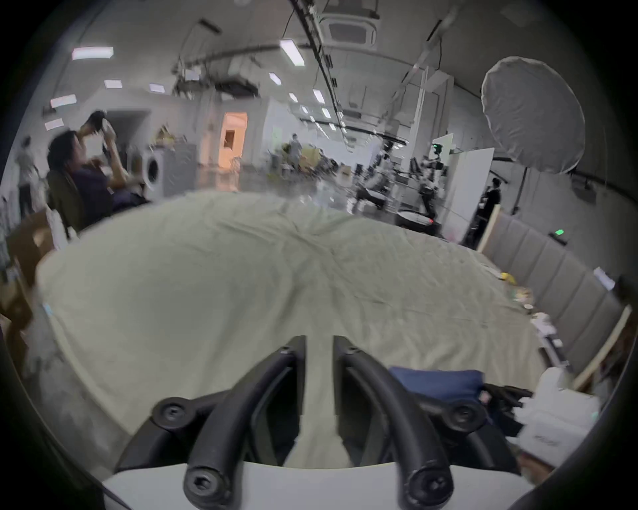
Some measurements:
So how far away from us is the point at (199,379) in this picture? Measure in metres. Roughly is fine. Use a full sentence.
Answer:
The point at (199,379) lies at roughly 0.17 metres from the camera.
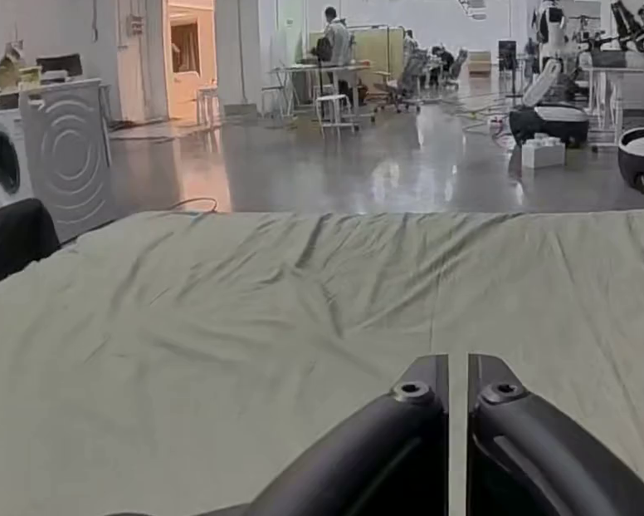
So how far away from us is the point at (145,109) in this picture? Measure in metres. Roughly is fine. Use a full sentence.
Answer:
The point at (145,109) lies at roughly 7.37 metres from the camera.
